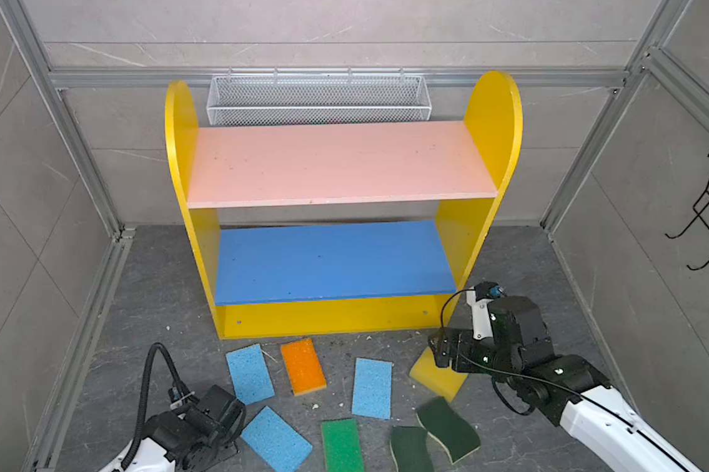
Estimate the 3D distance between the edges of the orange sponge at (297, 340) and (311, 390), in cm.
10.9
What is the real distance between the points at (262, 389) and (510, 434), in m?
0.490
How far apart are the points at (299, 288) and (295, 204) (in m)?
0.259
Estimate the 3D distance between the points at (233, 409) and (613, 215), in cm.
92.9
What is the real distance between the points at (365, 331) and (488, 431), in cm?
31.5
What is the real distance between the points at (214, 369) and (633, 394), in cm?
89.9
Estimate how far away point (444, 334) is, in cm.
73.2
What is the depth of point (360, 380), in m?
0.933
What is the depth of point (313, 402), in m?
0.916
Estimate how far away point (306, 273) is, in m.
0.937
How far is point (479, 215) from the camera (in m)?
0.759
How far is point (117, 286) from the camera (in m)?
1.108
